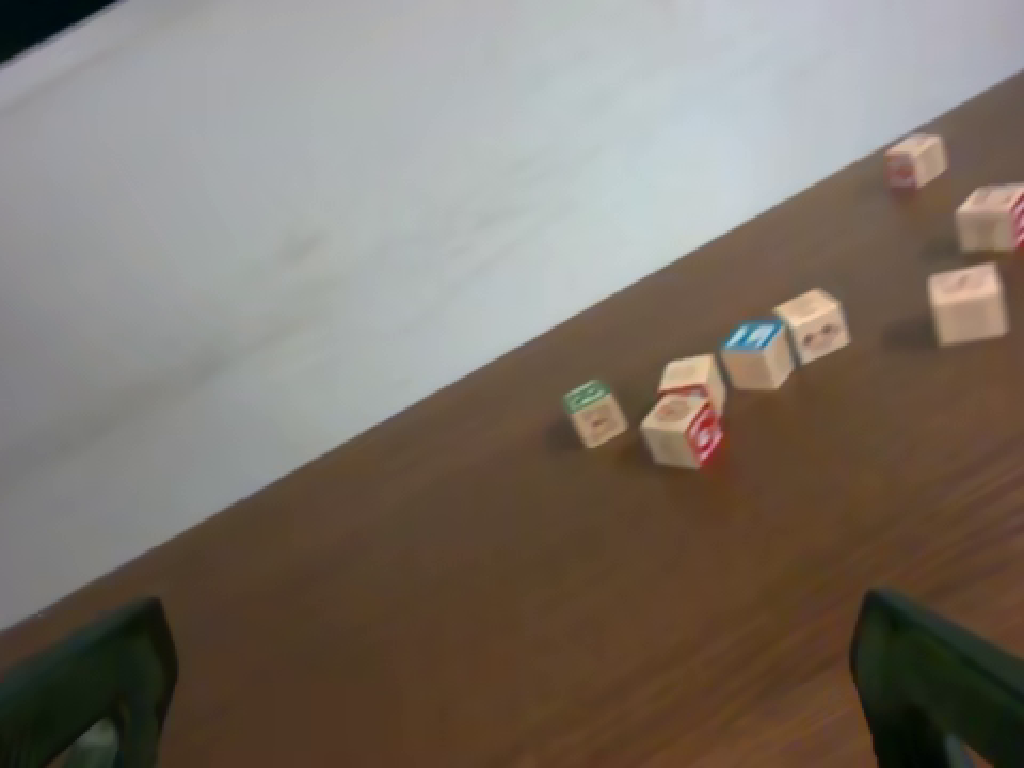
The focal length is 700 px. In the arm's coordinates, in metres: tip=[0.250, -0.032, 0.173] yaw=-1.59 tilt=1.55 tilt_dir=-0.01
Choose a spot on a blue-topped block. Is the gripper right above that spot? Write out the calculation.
Blue-topped block: pixel (754, 350)
Where the gripper would land: below the image
Error right in the image ~ 0.085 m
Error up in the image ~ 0.305 m
Image right, in the arm's axes = (cos(yaw), sin(yaw)) = (cos(-1.59), sin(-1.59)) = (-0.019, -1.000)
Image up, in the arm's axes = (-sin(yaw), cos(yaw)) = (1.000, -0.019)
Move = error right * image right + error up * image up = 0.085 * (-0.019, -1.000) + 0.305 * (1.000, -0.019) = (0.303, -0.091) m
New position = tip + move = (0.250, -0.032) + (0.303, -0.091) = (0.553, -0.123) m
Distance to move = sqrt(0.303**2 + (-0.091)**2) = 0.316 m
Lined up (within 0.02 m)? 0.316 >= 0.02, so no
